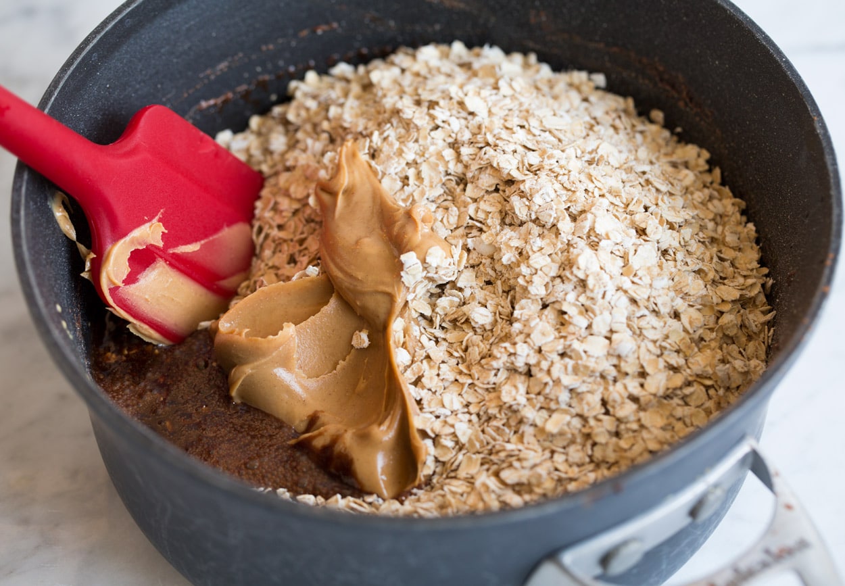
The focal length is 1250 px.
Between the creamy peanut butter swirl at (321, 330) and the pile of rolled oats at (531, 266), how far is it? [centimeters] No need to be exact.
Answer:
Roughly 7 centimeters.
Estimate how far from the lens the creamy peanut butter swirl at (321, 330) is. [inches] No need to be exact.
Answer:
About 14 inches from the camera.
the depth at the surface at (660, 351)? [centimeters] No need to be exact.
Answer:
35 centimeters or so.
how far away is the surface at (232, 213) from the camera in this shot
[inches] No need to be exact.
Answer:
16 inches or so.
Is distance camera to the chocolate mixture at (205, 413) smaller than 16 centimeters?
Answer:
Nope
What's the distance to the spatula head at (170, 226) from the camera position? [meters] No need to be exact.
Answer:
Estimated at 0.38 meters.
